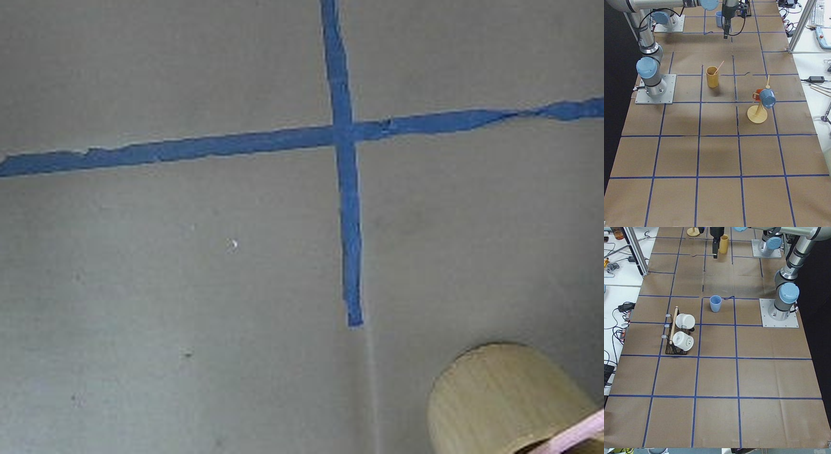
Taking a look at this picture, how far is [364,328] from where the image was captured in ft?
1.549

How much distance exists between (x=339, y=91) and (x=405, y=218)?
0.073 meters

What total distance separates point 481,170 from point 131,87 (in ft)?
0.600

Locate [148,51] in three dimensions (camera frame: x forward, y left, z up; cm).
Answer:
(45.5, 7.6, 8.7)

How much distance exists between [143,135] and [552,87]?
0.684 feet

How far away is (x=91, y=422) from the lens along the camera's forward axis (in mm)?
482

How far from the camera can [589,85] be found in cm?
45.4

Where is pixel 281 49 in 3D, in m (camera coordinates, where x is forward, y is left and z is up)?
(0.454, 0.010, 0.088)

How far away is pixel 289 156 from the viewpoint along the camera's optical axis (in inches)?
18.14

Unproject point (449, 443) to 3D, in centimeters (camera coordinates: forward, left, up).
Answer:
(40.6, -6.9, -10.1)

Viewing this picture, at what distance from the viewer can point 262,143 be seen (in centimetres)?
46.0

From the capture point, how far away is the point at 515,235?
1.524 feet

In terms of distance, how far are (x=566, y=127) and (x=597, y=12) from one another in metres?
0.057

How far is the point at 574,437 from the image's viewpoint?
344mm

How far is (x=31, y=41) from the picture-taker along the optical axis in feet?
1.494

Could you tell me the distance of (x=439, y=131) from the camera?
458 millimetres

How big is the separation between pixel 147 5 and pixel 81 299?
15.4 cm

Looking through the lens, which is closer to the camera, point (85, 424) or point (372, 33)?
point (372, 33)

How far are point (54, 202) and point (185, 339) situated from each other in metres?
0.098
